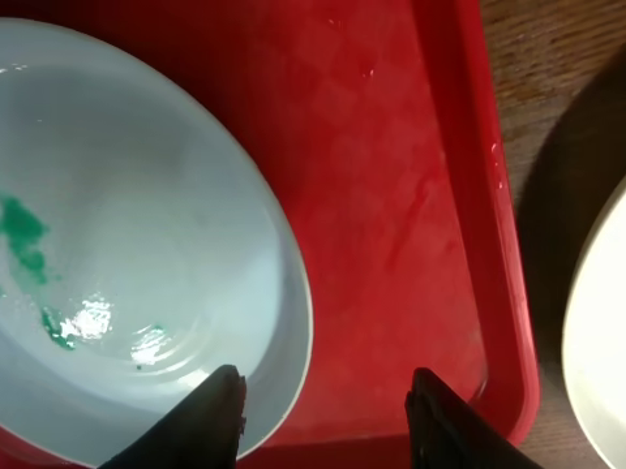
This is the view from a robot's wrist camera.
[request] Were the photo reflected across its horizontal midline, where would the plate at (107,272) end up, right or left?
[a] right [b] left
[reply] [b] left
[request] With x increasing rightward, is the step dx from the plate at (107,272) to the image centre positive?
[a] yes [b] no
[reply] [a] yes
